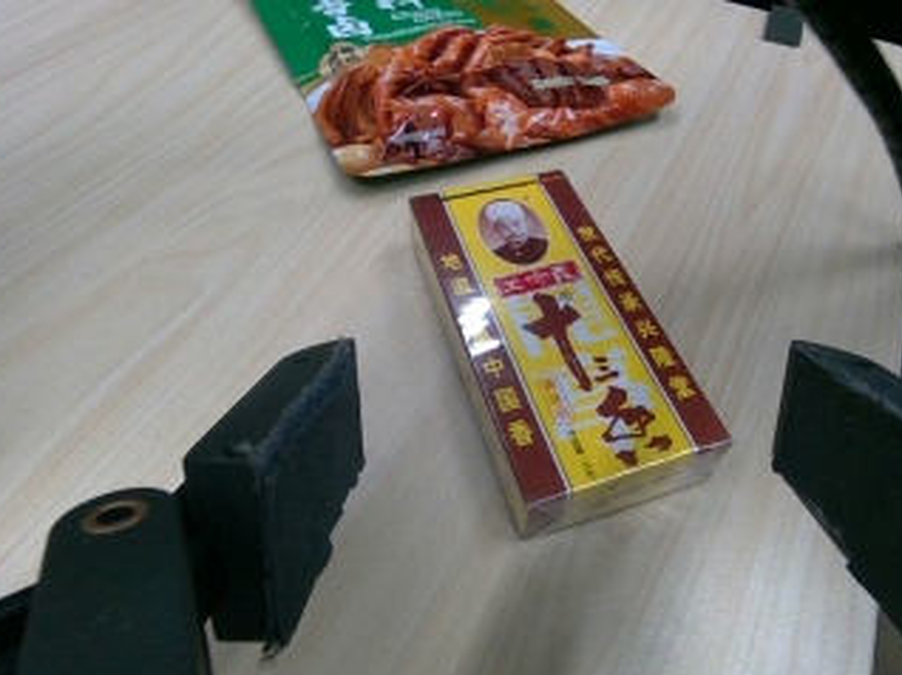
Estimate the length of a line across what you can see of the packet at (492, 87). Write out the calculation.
Physical span ≈ 17.6 cm
Opposite edges: (299, 87), (667, 87)
Apparent span = 667 - 299 = 368 px
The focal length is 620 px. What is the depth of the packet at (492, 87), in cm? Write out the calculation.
Distance from the camera = focal length · physical span / apparent span = 620 · 17.6 / 368 = 29.7 cm
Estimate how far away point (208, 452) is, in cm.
6.6
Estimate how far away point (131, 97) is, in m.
0.28
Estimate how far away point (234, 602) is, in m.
0.07
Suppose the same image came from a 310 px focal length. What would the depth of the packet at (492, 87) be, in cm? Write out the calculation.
Distance from the camera = focal length · physical span / apparent span = 310 · 17.6 / 368 = 14.8 cm
